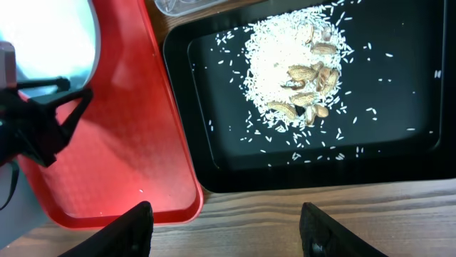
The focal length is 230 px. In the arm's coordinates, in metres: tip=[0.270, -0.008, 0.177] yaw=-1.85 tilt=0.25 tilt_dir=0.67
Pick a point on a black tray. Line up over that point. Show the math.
Black tray: pixel (406, 155)
Going straight down, the gripper lands at: (258, 114)
Offset right in the image: about 0.159 m
Offset up in the image: about -0.037 m
Image right, in the arm's axes = (cos(yaw), sin(yaw)) = (cos(-1.85), sin(-1.85)) = (-0.276, -0.961)
Image up, in the arm's axes = (-sin(yaw), cos(yaw)) = (0.961, -0.276)
Move = offset right * image right + offset up * image up = 0.159 * (-0.276, -0.961) + (-0.037) * (0.961, -0.276) = (-0.079, -0.143) m
Target = tip + move = (0.270, -0.008) + (-0.079, -0.143) = (0.191, -0.151) m
Distance to move = sqrt((-0.079)^2 + (-0.143)^2) = 0.163 m
Lined up before the move (within 0.02 m)? 0.163 >= 0.02, so no
